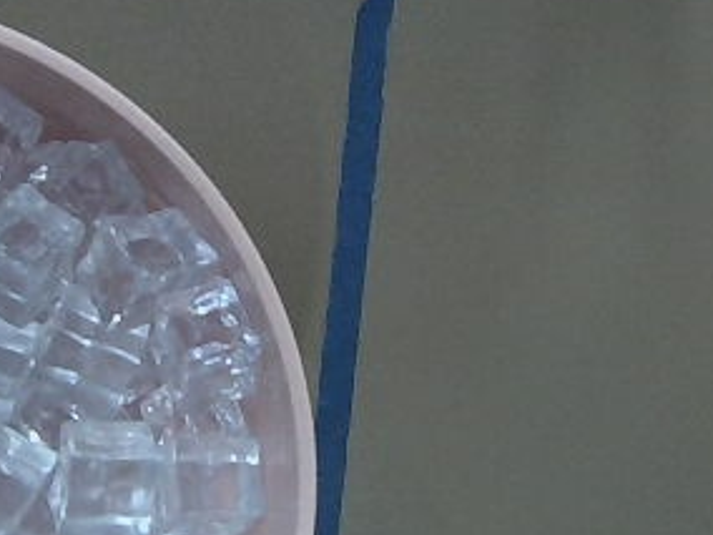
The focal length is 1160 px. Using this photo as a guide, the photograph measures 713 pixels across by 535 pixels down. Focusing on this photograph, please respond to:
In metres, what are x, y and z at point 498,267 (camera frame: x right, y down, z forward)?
(0.040, 0.000, 0.333)

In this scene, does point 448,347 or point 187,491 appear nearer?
point 187,491

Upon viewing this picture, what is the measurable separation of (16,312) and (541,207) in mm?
148

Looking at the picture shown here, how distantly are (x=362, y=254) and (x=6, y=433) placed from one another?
112 millimetres

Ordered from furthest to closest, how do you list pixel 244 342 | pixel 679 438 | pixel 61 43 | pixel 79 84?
1. pixel 679 438
2. pixel 61 43
3. pixel 244 342
4. pixel 79 84

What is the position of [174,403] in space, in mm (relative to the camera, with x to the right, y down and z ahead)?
(-44, 33, 279)

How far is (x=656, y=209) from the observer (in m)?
0.334

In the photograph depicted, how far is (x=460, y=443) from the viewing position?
0.338 m

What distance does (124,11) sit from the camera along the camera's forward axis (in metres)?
0.320

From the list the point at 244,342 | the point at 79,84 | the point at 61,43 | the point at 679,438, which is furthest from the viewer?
the point at 679,438

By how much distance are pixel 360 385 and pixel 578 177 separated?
8.5cm

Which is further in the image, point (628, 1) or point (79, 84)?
point (628, 1)

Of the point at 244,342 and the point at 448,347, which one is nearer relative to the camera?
the point at 244,342

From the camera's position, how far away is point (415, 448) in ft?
1.108

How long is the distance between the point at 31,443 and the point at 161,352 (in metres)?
0.038

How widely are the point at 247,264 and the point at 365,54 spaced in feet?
0.363

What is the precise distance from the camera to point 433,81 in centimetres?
32.7

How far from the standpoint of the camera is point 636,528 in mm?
344

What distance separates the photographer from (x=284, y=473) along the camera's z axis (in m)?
0.254

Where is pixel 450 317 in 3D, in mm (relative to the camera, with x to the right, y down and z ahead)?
(27, 14, 334)

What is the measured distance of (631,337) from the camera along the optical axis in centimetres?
33.7

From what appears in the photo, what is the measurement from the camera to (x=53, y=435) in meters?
0.275

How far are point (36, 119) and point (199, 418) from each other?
8.2 cm
